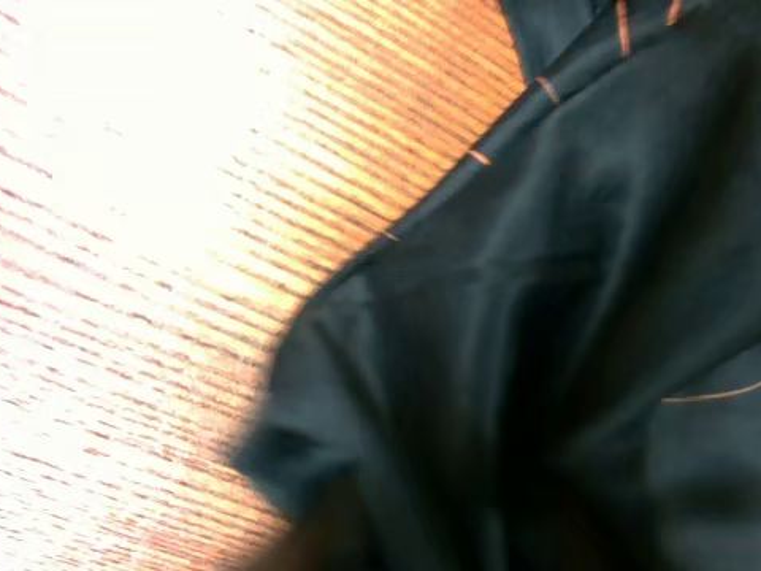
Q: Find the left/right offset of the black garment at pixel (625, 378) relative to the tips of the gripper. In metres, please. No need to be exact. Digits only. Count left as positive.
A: -0.04
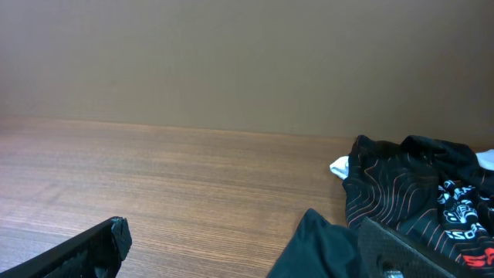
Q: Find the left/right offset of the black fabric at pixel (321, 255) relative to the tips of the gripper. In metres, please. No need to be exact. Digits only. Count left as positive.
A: -0.09
